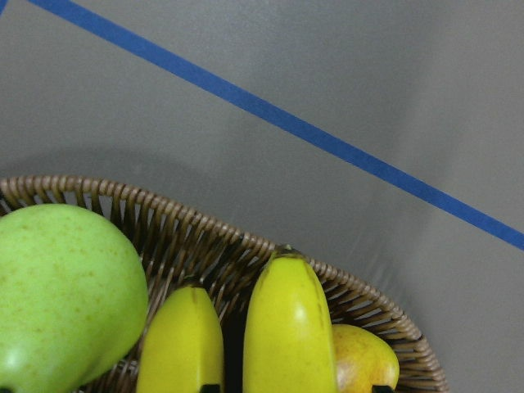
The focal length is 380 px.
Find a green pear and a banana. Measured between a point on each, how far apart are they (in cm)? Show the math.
Green pear: pixel (74, 286), depth ≈ 13.0 cm
Banana: pixel (288, 339), depth ≈ 13.7 cm
Difference across the image ≈ 7.7 cm
Depth difference = 13.7 − 13.0 = 0.7 cm
Distance = √(difference across the image² + depth difference²) = √(7.7² + 0.7²) = 7.7 cm
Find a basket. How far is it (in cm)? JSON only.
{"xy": [181, 241], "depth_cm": 18.2}
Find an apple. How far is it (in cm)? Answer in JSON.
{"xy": [366, 360], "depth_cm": 17.4}
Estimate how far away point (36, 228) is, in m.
0.14
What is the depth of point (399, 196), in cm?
23.4
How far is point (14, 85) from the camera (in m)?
0.19
